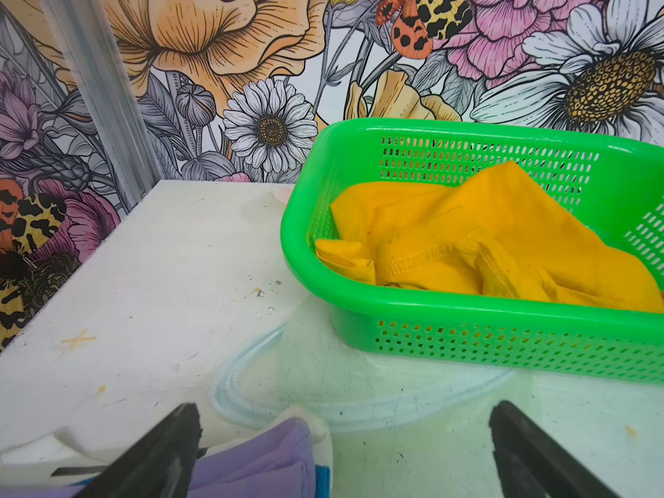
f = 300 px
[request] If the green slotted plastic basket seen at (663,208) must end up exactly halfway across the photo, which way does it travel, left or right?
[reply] Left
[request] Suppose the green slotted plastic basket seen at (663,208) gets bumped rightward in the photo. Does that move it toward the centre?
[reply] No
